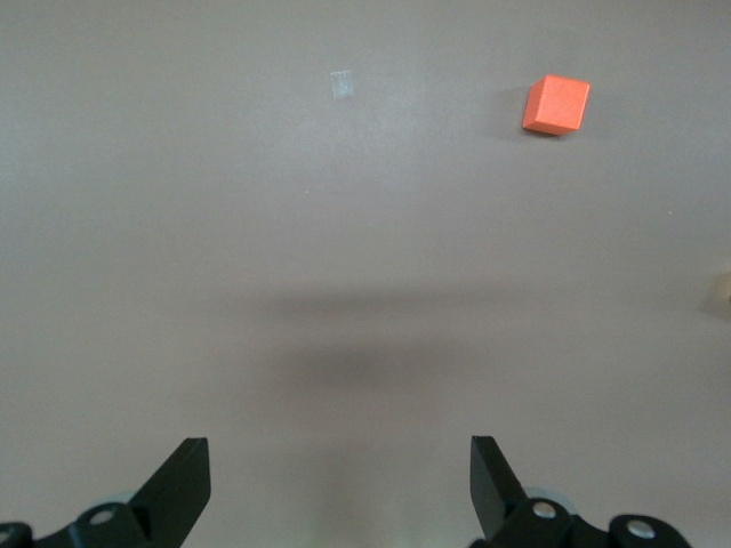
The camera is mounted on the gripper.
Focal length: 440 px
What's the depth to the spot at [556, 348] in millimeters? Answer in JSON. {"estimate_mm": 576}
Does the spot at [178, 265] appear deeper in the image than the orange cube at pixel [556, 103]? Answer in JSON. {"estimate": true}
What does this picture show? It shows a mostly empty grey surface with an orange cube on it, seen from above your black gripper fingers.
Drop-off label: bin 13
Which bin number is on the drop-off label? Bin 13
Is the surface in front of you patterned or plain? Mostly plain
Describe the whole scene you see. You are looking down at a plain grey surface with soft shadows across it, and your two black gripper fingers show at the bottom. An orange cube sits toward the upper right, and a small pale, translucent square lies on the surface near the top. At the right edge, a small part of a tan object is just in view.
